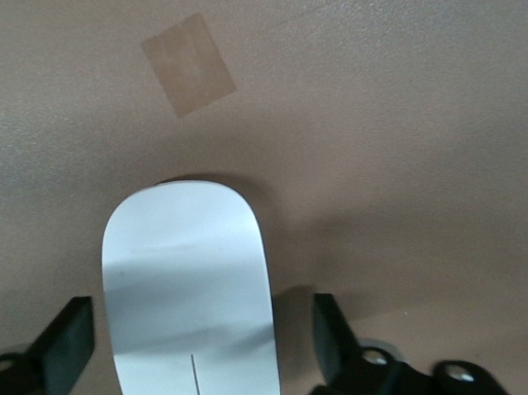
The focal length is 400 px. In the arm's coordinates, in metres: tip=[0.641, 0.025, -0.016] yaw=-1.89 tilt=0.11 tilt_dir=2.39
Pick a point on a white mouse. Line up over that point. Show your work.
White mouse: pixel (186, 285)
Going straight down, the gripper lands at: (204, 305)
Gap right in the picture ≈ -0.004 m
Gap up in the picture ≈ 0.021 m
Picture right, in the arm's axes = (cos(yaw), sin(yaw)) = (cos(-1.89), sin(-1.89)) = (-0.314, -0.949)
Picture up, in the arm's axes = (-sin(yaw), cos(yaw)) = (0.949, -0.314)
Move = gap right × picture right + gap up × picture up = -0.004 × (-0.314, -0.949) + 0.021 × (0.949, -0.314) = (0.021, -0.003) m
New position = tip + move = (0.641, 0.025) + (0.021, -0.003) = (0.662, 0.022) m
Length of the move = √(0.021² + (-0.003)²) = 0.021 m
Lined up before moving (within 0.02 m)? 0.021 ≥ 0.02, so no
